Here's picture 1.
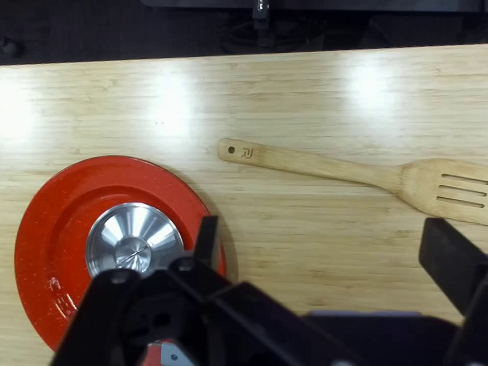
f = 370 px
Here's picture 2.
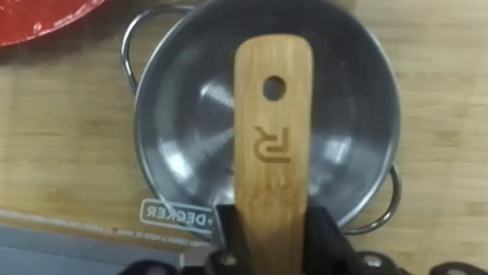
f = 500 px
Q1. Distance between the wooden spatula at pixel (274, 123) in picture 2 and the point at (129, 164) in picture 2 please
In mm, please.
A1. Approximately 140 mm.

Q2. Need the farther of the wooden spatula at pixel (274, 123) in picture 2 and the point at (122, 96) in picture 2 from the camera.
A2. The point at (122, 96) in picture 2.

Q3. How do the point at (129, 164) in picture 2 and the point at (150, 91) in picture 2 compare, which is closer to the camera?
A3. The point at (150, 91) in picture 2.

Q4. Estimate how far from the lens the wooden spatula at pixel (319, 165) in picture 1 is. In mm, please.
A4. Approximately 401 mm.

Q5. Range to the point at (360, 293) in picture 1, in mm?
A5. Approximately 401 mm.

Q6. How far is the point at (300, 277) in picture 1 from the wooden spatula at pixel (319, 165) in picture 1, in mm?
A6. Approximately 126 mm.

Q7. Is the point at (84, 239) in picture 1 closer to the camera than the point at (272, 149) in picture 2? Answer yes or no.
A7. No.

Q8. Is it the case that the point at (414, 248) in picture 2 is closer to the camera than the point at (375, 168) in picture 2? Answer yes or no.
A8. No.

